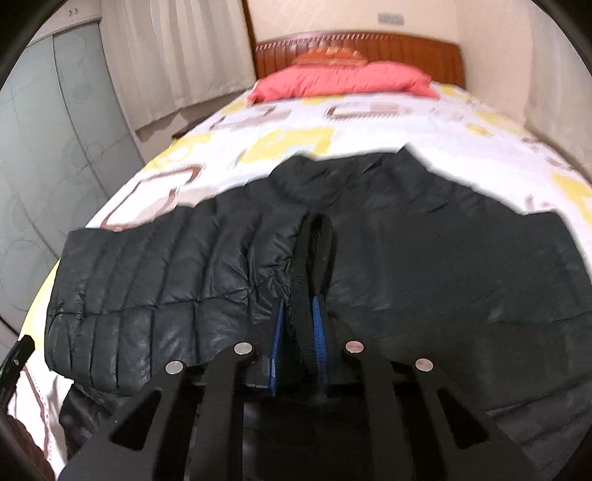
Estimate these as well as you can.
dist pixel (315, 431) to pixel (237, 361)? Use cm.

7.6 centimeters

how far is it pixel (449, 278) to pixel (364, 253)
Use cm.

8.1 centimeters

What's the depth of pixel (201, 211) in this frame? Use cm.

26.9 centimeters

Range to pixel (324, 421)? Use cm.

10.2 centimeters

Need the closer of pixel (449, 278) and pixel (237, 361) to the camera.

pixel (237, 361)

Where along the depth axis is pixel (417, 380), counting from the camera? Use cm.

5.7 centimeters

